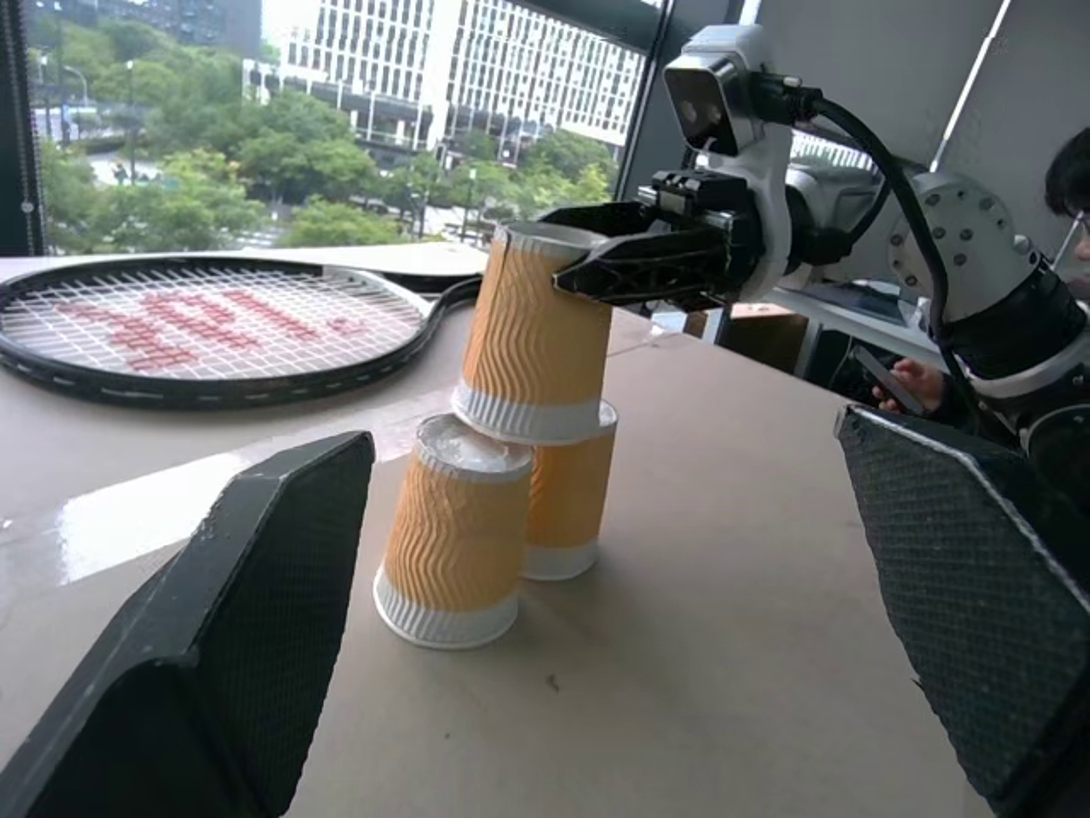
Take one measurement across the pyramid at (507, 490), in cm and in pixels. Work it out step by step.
True span ≈ 19.0 cm
Opposite edges: (463, 646), (582, 230)
Apparent span = sqrt((582 - 463)^2 + (646 - 230)^2) = 433 px
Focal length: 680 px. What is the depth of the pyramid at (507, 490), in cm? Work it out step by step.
Depth = focal length * true span / apparent span = 680 * 19.0 / 433 = 29.8 cm
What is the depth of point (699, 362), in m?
0.745
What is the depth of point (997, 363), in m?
0.361
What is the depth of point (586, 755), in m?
0.254
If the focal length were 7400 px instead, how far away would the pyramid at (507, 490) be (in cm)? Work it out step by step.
Depth = focal length * true span / apparent span = 7400 * 19.0 / 433 = 324.7 cm
